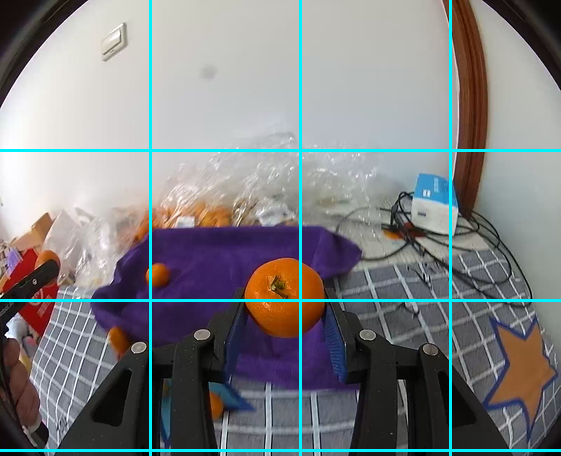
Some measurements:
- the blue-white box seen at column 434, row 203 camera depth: 29.0 cm
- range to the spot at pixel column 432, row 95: 30.5 cm
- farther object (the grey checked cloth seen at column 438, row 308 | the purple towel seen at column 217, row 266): the purple towel
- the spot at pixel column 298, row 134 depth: 39.2 cm
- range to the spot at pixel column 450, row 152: 37.1 cm
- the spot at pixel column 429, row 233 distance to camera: 31.3 cm
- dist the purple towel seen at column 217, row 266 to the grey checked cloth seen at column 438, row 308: 31.1 cm
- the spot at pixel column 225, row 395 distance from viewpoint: 16.8 cm
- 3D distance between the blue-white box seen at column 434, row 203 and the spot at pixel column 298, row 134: 28.2 cm
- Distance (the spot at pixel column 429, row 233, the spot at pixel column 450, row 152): 25.2 cm
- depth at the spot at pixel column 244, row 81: 32.9 cm
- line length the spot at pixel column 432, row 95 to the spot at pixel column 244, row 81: 39.5 cm
